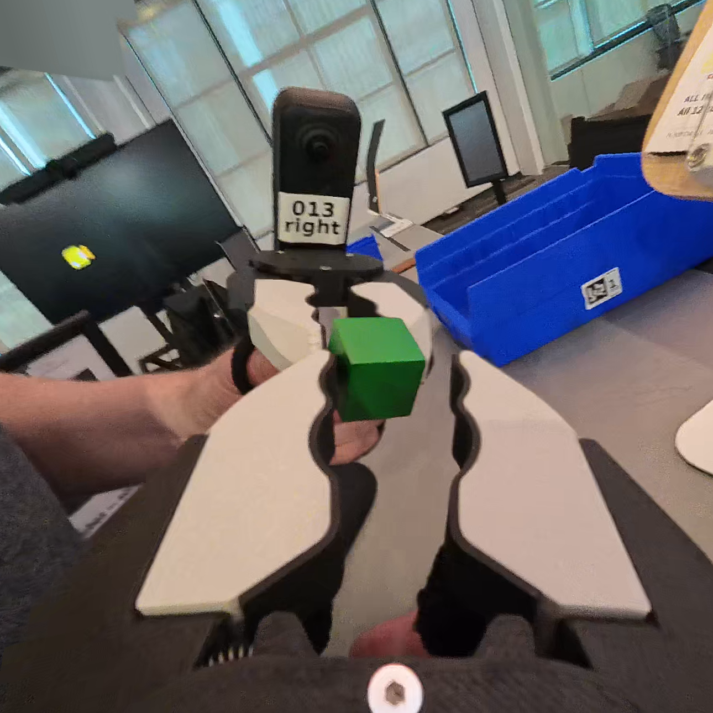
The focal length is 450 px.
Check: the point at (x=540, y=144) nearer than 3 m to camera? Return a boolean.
false
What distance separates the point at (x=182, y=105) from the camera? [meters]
Maybe 4.664 m.
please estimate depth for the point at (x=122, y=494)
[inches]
It's 25.4 in away.
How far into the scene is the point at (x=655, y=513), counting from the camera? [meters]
0.070 m, roughly.
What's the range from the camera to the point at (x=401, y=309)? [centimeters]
Around 19.5 cm.
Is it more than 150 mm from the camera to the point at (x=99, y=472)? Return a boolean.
true
